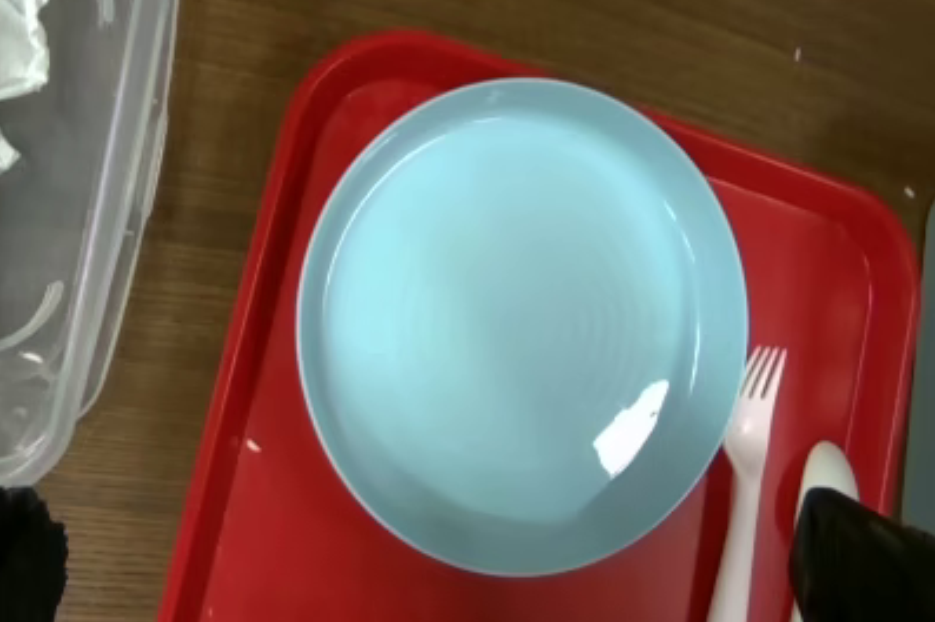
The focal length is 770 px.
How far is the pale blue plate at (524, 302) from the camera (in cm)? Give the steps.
Physical size ≈ 18.5 cm
Edge pixels: (521, 81), (521, 573)
Size in pixels = 573 - 81 = 492 px
Depth = focal length * physical size / size in pixels = 770 * 18.5 / 492 = 29.0 cm
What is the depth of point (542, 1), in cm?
31.9
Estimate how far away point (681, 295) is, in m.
0.32
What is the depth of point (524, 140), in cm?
30.3
